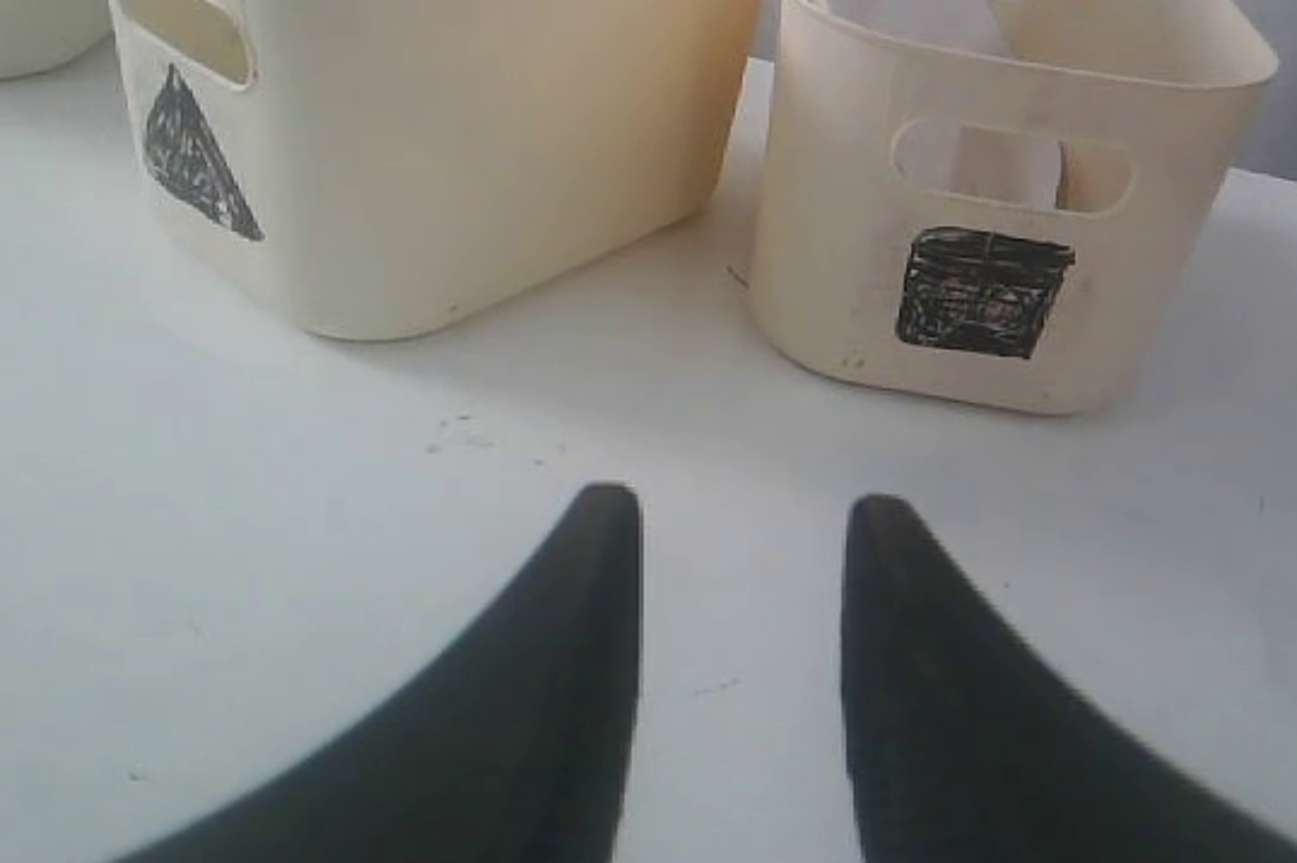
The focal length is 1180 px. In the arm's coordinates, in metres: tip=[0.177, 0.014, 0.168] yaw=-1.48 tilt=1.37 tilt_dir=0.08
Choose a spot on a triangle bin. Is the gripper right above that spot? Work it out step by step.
Triangle bin: at (415, 61)
Going straight down, the gripper lands: below the image
Error right in the image ~ -0.097 m
Error up in the image ~ 0.266 m
Image right, in the arm's axes = (cos(yaw), sin(yaw)) = (cos(-1.48), sin(-1.48)) = (0.091, -0.996)
Image up, in the arm's axes = (-sin(yaw), cos(yaw)) = (0.996, 0.091)
Move = error right * image right + error up * image up = -0.097 * (0.091, -0.996) + 0.266 * (0.996, 0.091) = (0.256, 0.121) m
Target = tip + move = (0.177, 0.014) + (0.256, 0.121) = (0.433, 0.135) m
Length of the move = sqrt(0.256**2 + 0.121**2) = 0.283 m
Lined up (within 0.02 m)? 0.283 >= 0.02, so no
